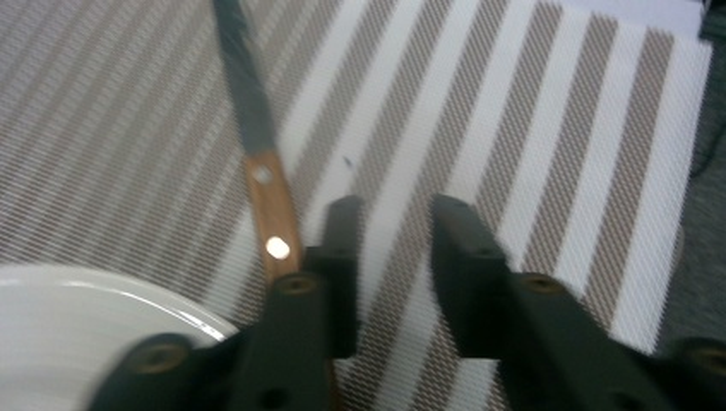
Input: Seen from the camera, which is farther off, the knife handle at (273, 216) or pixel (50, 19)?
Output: pixel (50, 19)
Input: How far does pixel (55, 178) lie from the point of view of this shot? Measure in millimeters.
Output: 147
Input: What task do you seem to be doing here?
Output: You seem to be picking up or placing a knife beside a white dish on a striped mat.
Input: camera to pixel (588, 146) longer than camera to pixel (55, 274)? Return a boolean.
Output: True
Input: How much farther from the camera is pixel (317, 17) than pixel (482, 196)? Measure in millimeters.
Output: 22
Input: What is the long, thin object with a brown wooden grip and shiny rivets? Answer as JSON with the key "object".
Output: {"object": "knife"}
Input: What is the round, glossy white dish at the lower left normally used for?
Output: It is normally used for holding or serving food.
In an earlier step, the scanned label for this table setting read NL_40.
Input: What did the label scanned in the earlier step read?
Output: The scanned label read NL_40.
